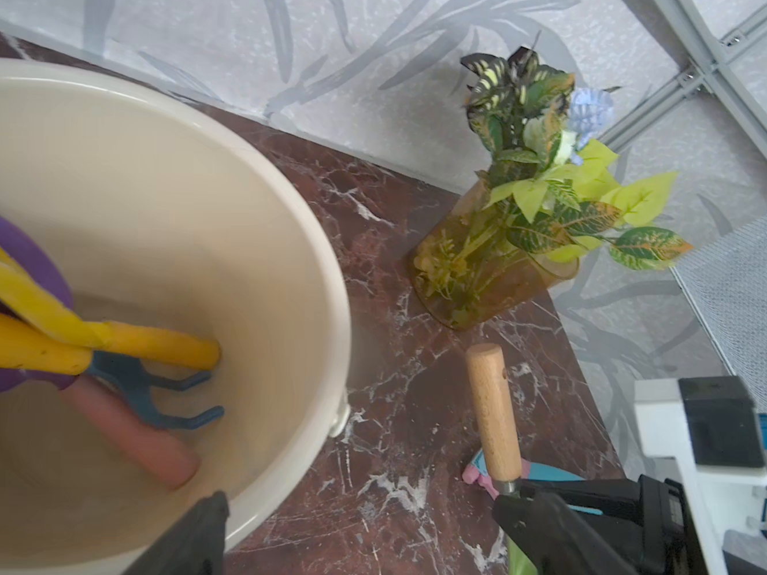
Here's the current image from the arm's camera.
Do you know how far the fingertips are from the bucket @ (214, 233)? Roughly 22.3 cm.
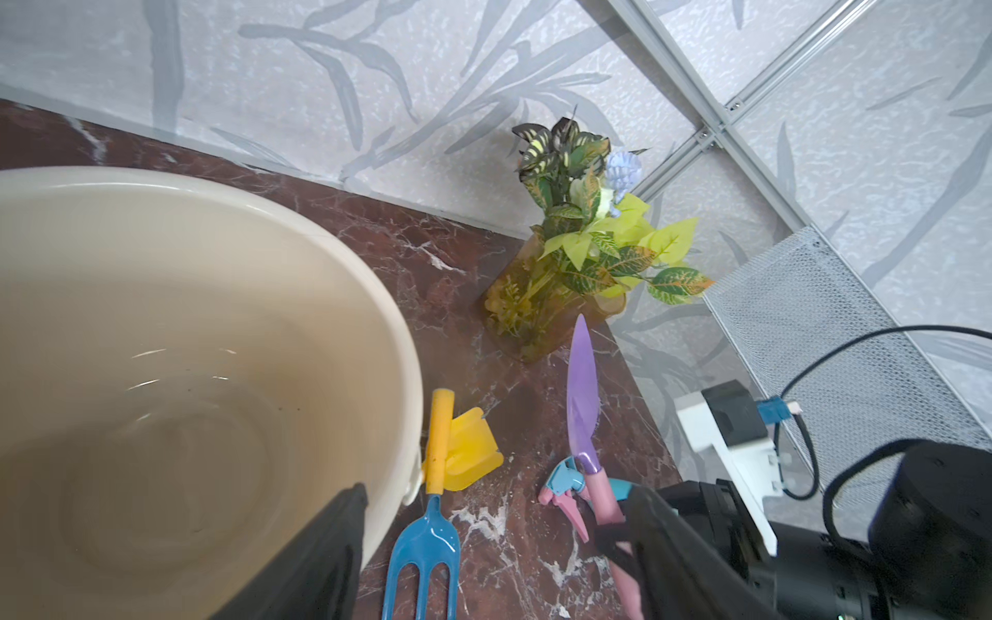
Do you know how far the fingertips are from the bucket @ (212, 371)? Roughly 30.0 cm.
